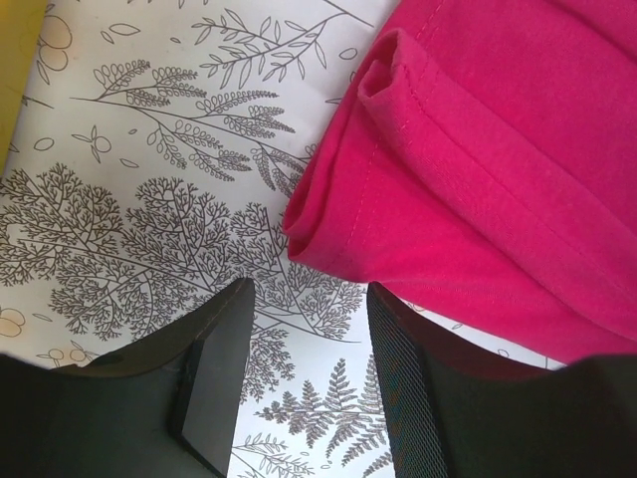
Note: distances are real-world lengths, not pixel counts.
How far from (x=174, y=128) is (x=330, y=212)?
0.210ft

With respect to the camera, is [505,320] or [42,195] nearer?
[42,195]

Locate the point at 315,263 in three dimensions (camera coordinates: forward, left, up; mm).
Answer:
(147, -2, -8)

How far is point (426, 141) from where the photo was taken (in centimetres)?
12.4

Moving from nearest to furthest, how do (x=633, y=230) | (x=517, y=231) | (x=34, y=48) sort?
(x=34, y=48)
(x=517, y=231)
(x=633, y=230)

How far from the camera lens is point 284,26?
13.1 cm

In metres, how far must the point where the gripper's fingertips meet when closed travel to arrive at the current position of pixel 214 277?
0.04

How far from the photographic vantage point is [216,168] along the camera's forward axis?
0.15 meters

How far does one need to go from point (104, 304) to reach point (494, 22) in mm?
185

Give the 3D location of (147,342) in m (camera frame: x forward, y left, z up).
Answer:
(0.087, 0.036, -0.022)

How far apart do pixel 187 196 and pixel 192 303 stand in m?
0.05

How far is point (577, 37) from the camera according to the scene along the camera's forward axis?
138 mm

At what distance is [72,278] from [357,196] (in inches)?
4.74

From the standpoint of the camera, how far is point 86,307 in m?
0.17

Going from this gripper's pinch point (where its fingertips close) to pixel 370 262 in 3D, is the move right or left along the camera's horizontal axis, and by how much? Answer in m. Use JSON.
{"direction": "right", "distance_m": 0.025}

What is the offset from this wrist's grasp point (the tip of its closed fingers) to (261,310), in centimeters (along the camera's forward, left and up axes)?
(2.5, 2.1, -1.2)

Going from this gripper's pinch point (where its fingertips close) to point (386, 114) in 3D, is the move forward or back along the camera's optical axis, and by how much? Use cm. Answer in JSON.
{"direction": "back", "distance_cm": 3.5}

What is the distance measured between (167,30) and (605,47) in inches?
6.13

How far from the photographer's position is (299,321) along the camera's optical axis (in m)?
0.18

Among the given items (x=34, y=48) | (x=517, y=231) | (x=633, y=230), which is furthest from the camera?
(x=633, y=230)

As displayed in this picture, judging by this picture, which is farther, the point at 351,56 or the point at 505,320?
the point at 505,320

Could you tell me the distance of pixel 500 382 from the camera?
4.2 cm

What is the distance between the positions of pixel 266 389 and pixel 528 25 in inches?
7.37

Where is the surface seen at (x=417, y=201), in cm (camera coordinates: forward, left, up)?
(14.8, -4.1, 1.6)

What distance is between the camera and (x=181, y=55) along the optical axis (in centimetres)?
13.1

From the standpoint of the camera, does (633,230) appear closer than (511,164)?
No

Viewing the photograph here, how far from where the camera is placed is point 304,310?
17.7 cm
